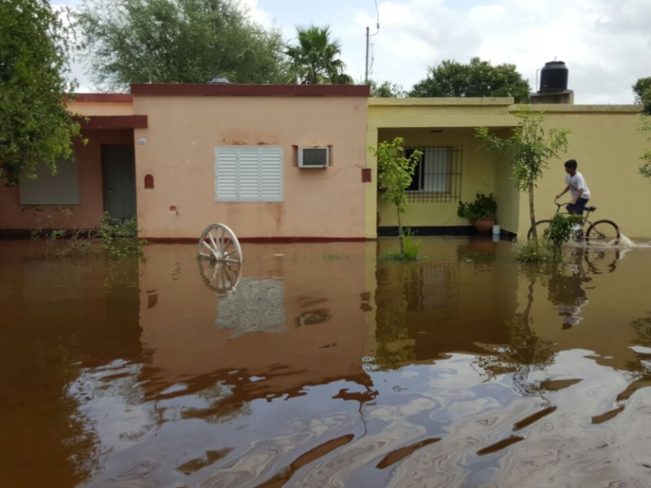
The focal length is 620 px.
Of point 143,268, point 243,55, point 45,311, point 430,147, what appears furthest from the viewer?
point 243,55

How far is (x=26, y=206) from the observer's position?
46.1 feet

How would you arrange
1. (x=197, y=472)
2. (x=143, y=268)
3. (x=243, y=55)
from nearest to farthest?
(x=197, y=472) → (x=143, y=268) → (x=243, y=55)

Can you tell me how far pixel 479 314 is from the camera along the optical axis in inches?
261

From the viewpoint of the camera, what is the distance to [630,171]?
1335 centimetres

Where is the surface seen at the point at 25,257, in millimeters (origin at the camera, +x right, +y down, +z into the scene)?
(-5338, 235, 10814)

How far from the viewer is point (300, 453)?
3477 millimetres

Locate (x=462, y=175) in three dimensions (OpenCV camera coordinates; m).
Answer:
(3.20, -1.60, 14.92)

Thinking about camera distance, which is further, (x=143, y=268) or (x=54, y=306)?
(x=143, y=268)

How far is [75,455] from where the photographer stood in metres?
3.36

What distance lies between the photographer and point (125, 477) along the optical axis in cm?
314

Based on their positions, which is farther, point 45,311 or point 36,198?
point 36,198

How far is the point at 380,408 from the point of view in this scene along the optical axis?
13.4ft

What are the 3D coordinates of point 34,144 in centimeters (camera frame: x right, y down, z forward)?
(-429, -147, 896)

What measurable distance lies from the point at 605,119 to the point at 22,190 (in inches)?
505

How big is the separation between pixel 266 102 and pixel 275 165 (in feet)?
4.17

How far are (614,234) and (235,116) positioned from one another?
7998 millimetres

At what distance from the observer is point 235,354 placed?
515 centimetres

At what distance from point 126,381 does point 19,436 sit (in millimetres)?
989

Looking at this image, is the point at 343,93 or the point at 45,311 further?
the point at 343,93

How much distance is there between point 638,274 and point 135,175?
10.1 m

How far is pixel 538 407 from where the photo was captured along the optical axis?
415 cm

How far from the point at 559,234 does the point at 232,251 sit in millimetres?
5099
